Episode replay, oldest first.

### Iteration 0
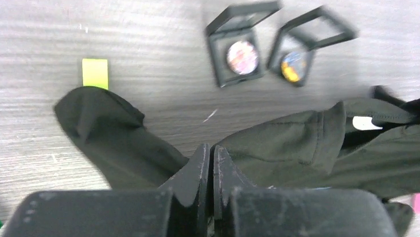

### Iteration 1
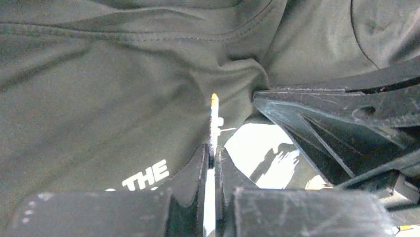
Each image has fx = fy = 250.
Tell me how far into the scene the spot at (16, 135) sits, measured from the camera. 5.3 in
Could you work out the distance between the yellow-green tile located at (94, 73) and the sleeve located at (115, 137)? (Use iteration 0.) 2.9 in
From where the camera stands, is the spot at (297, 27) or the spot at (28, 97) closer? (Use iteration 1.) the spot at (28, 97)
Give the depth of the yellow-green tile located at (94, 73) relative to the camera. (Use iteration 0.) 10.5 in
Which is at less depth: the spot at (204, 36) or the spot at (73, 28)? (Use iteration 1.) the spot at (73, 28)
